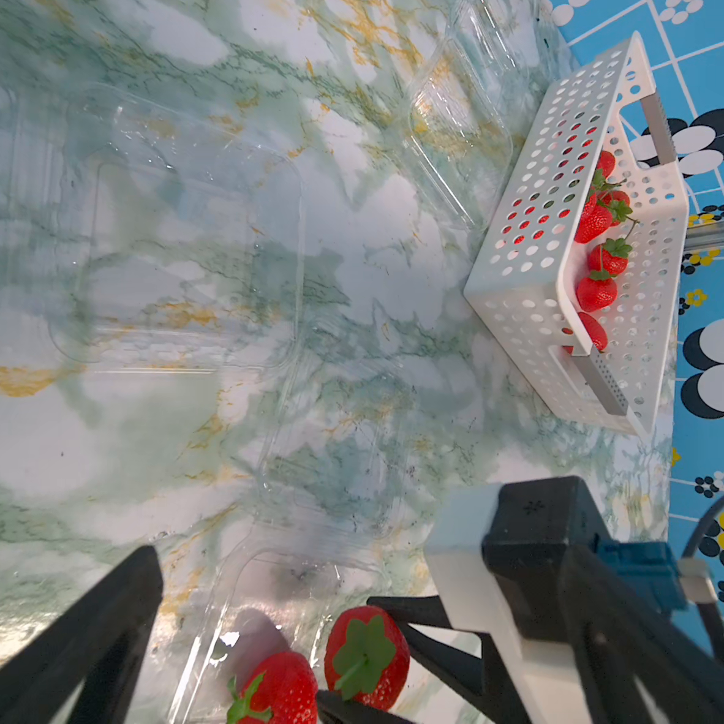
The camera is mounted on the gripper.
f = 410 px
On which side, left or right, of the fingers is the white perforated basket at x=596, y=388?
Right
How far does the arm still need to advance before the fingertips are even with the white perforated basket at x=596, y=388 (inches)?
Approximately 7.9 inches
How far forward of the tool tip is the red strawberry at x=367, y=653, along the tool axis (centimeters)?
Approximately 3.9 centimeters
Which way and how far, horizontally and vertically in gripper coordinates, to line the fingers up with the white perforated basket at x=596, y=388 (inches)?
Right by 7.3 inches; down by 3.5 inches
